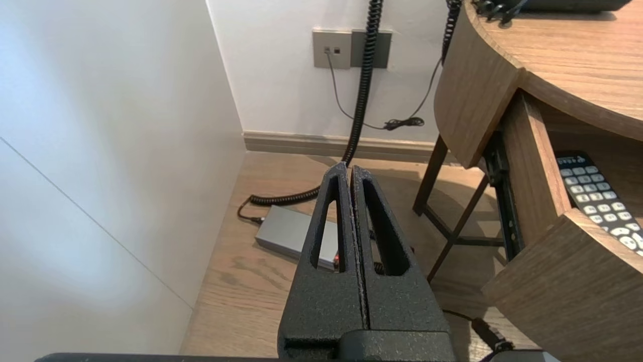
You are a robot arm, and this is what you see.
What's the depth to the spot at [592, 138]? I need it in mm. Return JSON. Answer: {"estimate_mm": 363}
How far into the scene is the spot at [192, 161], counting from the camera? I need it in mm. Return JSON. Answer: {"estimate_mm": 674}
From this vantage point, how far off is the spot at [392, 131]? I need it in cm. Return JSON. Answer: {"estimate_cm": 91.4}
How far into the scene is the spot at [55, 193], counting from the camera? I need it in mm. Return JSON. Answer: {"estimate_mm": 369}
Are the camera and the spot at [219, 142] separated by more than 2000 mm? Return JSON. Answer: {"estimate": false}
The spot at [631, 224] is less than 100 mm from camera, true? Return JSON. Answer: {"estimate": false}
